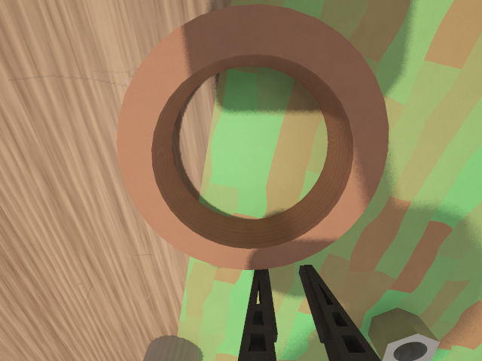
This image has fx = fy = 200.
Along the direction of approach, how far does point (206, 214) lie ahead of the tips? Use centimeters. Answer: 1.2 centimeters
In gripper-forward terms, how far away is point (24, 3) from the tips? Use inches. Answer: 0.8 inches
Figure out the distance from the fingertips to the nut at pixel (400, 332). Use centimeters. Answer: 9.8 centimeters
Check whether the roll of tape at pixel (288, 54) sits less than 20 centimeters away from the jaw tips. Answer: yes
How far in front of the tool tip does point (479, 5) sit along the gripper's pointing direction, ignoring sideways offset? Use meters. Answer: 0.021 meters
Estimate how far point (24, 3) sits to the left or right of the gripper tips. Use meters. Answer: 0.106 meters left
